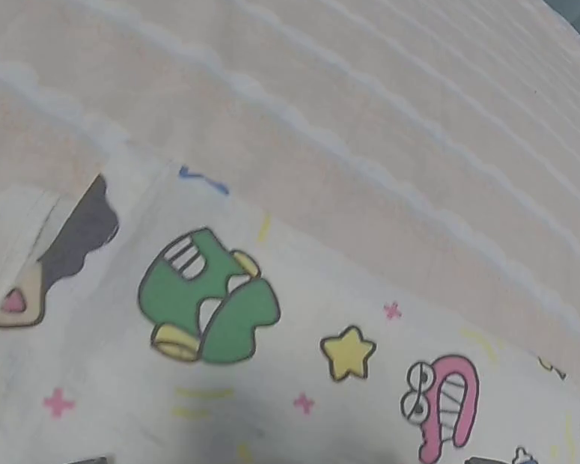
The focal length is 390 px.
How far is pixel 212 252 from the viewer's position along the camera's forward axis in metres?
0.139

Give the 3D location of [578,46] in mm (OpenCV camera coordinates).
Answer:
(666, -447, 744)

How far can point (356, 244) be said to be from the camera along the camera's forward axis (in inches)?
7.06

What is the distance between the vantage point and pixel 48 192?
13.4 centimetres

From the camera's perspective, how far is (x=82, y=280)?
0.385ft

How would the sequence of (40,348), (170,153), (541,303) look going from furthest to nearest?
(541,303) > (170,153) > (40,348)

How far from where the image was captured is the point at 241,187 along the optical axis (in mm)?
170

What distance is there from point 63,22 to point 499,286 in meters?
0.285

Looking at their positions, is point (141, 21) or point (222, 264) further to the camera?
point (141, 21)

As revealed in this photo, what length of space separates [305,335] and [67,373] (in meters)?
0.083

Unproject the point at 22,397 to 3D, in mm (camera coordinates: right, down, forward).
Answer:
(-76, 45, 90)

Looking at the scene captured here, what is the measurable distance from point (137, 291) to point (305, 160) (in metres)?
0.108

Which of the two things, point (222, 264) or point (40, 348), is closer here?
point (40, 348)

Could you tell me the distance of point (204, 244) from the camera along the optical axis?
0.457 feet

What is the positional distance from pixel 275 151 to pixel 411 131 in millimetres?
107

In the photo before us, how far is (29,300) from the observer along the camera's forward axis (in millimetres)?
107

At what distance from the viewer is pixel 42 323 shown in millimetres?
103

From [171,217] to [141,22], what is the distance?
139mm

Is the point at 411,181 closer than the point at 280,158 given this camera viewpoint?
No

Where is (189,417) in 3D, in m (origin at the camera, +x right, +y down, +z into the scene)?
(-0.030, 0.054, 0.104)

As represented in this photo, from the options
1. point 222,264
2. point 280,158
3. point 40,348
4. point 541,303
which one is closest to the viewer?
point 40,348

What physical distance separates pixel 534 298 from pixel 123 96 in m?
0.258

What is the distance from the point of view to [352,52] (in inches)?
10.60
